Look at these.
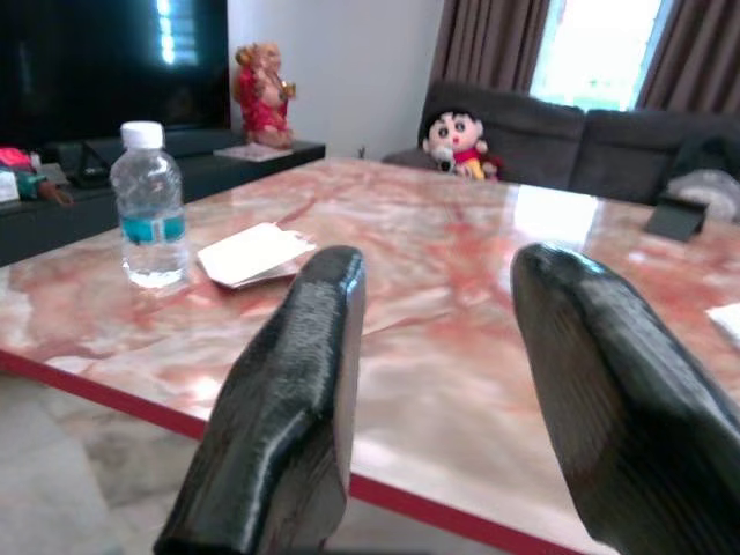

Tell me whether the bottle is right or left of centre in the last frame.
Left
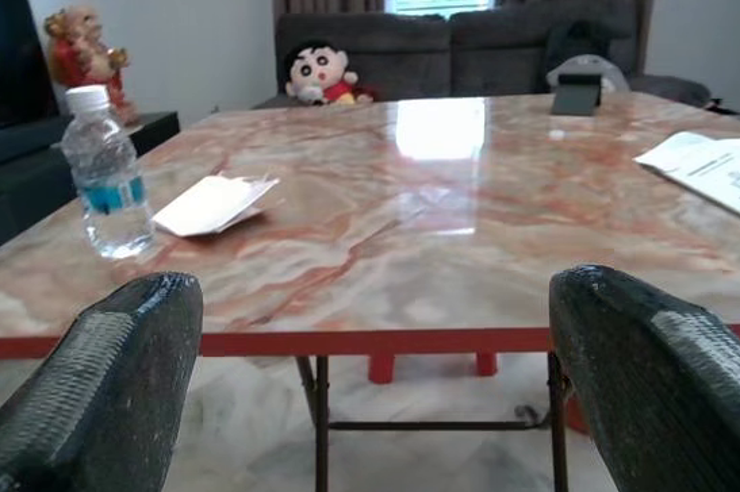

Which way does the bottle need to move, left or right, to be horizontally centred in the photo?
Right
